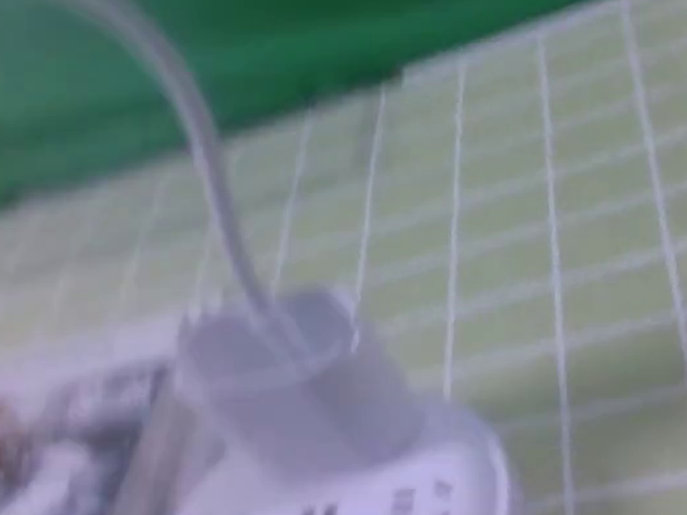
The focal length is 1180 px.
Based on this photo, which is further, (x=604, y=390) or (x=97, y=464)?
(x=97, y=464)

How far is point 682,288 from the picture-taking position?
0.443 m

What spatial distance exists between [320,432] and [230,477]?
5.9 cm

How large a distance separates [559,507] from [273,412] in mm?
102

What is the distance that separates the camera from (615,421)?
1.345 ft

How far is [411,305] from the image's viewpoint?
0.517 metres

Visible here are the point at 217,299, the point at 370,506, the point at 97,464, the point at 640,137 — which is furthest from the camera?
the point at 217,299

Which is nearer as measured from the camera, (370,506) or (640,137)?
(370,506)

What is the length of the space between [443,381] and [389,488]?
3.29 inches

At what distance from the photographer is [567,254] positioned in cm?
49.1

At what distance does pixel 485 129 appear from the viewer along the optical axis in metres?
0.595

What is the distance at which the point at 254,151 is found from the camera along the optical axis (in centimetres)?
69.6

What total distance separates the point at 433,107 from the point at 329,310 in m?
0.272

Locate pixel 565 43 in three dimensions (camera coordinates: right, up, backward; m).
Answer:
(0.117, 0.114, -0.619)

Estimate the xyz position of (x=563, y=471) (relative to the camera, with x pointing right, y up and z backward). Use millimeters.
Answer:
(76, -75, -405)

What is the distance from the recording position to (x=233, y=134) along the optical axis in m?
0.724

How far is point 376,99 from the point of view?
0.672 meters

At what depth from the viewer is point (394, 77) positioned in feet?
2.238

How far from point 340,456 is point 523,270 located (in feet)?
0.451

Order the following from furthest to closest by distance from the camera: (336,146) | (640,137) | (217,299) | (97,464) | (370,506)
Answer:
(336,146) → (217,299) → (640,137) → (97,464) → (370,506)

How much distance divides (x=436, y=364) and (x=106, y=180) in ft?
1.120

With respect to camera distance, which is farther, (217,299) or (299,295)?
(217,299)

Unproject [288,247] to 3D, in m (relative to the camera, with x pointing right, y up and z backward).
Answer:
(-0.027, 0.005, -0.602)
